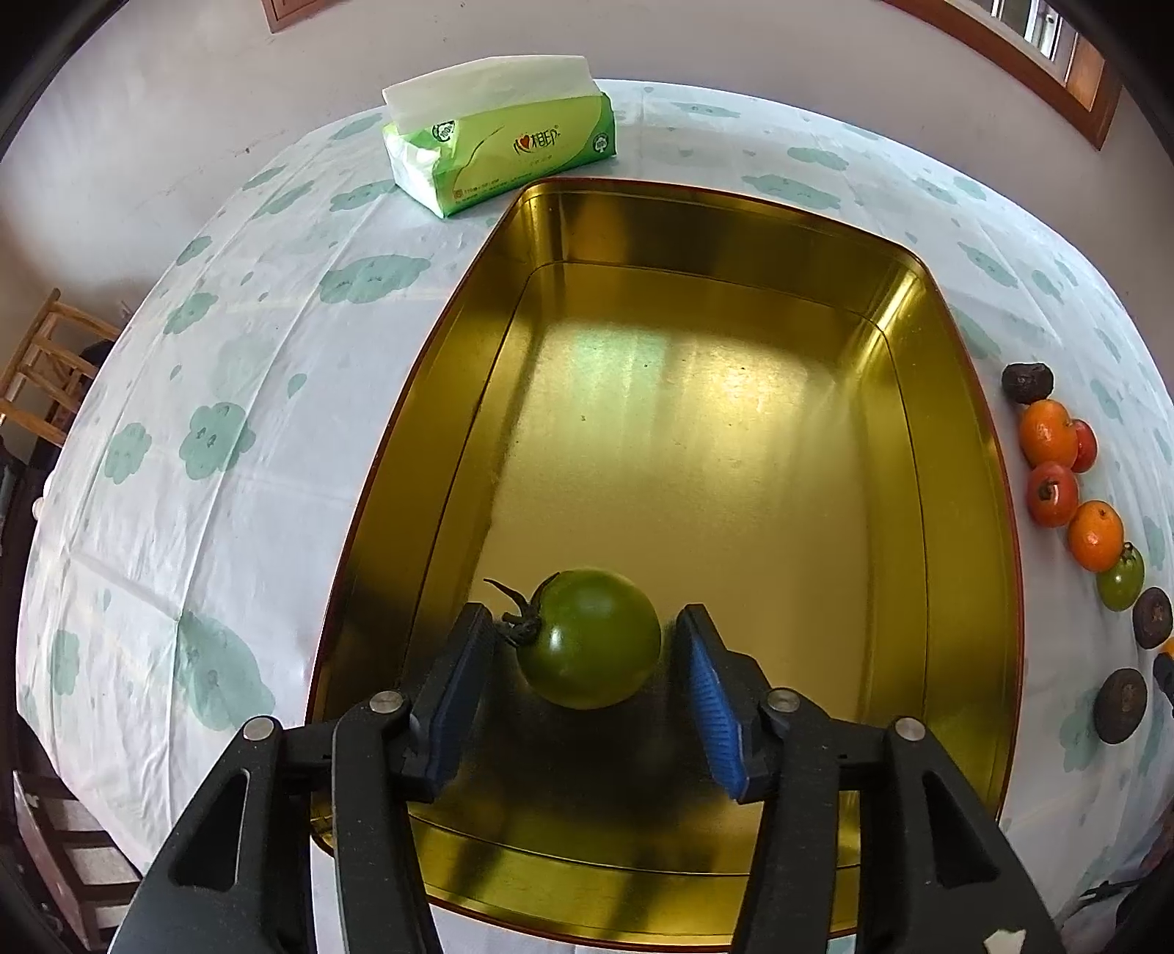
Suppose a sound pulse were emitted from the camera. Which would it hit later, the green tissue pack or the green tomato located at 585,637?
The green tissue pack
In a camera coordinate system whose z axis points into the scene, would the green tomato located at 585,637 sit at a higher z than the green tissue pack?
No
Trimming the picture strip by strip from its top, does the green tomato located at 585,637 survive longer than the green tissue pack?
Yes
